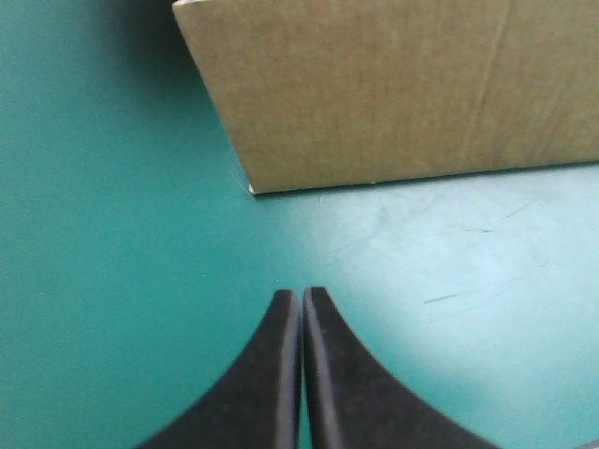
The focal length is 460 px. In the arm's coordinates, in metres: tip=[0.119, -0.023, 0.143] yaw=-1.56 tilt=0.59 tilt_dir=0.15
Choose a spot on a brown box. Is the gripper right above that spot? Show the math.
Brown box: at (335, 93)
Going straight down, the gripper lands at: (318, 315)
Gap right in the picture ≈ 0.012 m
Gap up in the picture ≈ 0.071 m
Picture right, in the arm's axes = (cos(yaw), sin(yaw)) = (cos(-1.56), sin(-1.56)) = (0.011, -1.000)
Picture up, in the arm's axes = (-sin(yaw), cos(yaw)) = (1.000, 0.011)
Move = gap right * picture right + gap up * picture up = 0.012 * (0.011, -1.000) + 0.071 * (1.000, 0.011) = (0.071, -0.011) m
Target = tip + move = (0.119, -0.023) + (0.071, -0.011) = (0.190, -0.034) m
Distance to move = sqrt(0.071^2 + (-0.011)^2) = 0.072 m
Lined up (within 0.02 m)? 0.072 >= 0.02, so no
